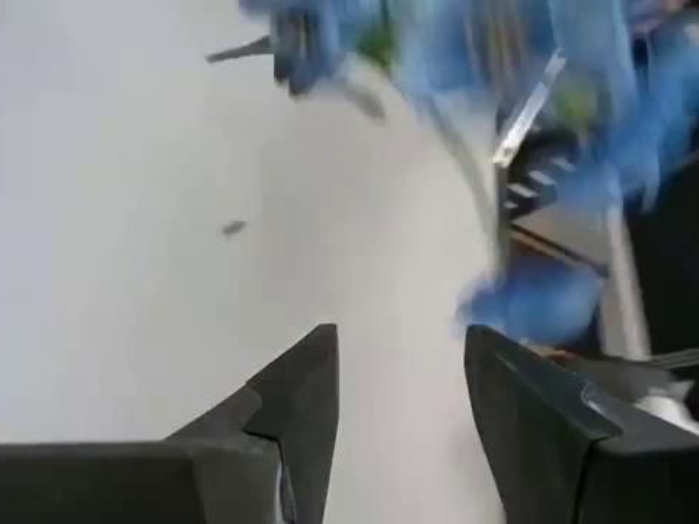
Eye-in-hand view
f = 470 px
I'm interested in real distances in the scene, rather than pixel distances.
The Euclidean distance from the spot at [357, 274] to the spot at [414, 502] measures 18 centimetres.
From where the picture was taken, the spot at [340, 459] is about 32 centimetres away.
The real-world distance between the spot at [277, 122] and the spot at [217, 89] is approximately 5 centimetres.
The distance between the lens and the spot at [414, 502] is 34 centimetres.
